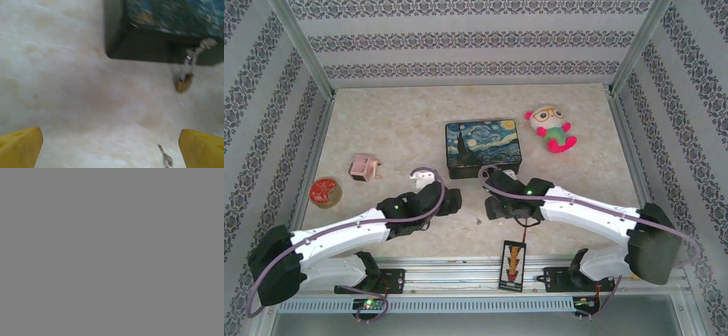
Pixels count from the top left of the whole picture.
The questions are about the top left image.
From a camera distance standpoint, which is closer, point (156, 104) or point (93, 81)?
point (93, 81)

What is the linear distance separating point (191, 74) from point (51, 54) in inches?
8.82

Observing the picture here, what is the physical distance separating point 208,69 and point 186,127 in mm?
136

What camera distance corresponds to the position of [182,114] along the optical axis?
9.21 inches

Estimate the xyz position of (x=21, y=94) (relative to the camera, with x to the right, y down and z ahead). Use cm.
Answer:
(-11.2, 1.2, 17.3)

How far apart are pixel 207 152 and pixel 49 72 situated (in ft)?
0.61

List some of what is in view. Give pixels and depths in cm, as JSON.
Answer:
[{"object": "pale worktop", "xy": [70, 87], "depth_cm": 19.3}, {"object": "tiny brass padlock", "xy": [183, 84], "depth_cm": 22.3}, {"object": "dark painted box", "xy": [168, 14], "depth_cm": 16.1}]

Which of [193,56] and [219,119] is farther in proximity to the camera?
[219,119]

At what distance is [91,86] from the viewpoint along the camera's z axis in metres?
0.20

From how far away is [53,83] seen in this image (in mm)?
188

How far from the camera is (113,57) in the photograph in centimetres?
21.7

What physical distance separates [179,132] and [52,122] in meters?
0.20

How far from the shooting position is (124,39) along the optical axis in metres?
0.17

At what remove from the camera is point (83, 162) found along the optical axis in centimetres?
17.4

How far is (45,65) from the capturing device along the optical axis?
0.625ft

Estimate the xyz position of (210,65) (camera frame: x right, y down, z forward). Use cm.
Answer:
(20.5, -4.0, 27.6)

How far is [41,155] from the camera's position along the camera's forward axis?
0.535 feet

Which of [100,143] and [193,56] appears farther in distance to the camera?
[193,56]
